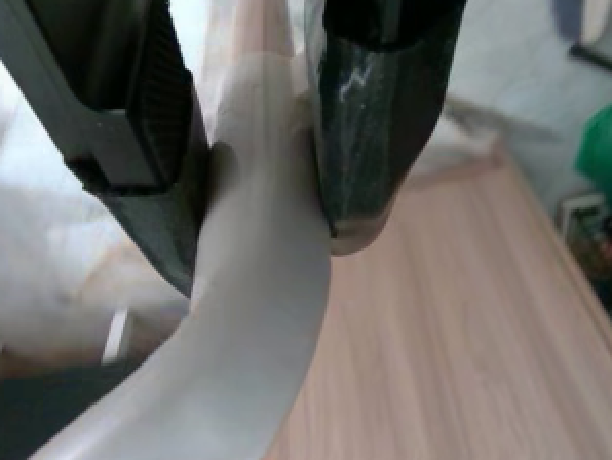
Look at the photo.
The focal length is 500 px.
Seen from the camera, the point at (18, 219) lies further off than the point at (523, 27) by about 0.225 metres.
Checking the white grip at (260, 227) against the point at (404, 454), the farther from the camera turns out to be the point at (404, 454).
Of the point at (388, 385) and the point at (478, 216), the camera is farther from the point at (478, 216).
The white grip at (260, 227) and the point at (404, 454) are 0.605 metres apart.
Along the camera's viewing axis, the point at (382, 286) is 0.786 metres out.
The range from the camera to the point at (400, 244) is 0.839 metres.
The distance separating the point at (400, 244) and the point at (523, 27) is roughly 0.406 metres.
